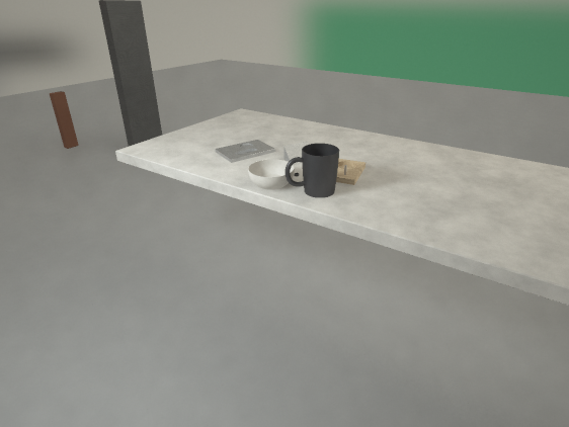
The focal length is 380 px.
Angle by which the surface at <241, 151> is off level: 5 deg
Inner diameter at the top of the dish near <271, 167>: 9.5 cm
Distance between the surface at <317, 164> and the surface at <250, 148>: 31.7 cm
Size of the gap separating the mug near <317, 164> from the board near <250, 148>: 21.1 cm
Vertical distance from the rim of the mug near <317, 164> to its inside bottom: 8.9 cm
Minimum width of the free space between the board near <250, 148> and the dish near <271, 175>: 10.7 cm
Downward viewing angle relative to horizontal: 30 deg
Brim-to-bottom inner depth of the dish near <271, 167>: 3.2 cm
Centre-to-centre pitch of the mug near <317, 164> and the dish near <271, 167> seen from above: 10.9 cm
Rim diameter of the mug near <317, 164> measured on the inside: 7.1 cm
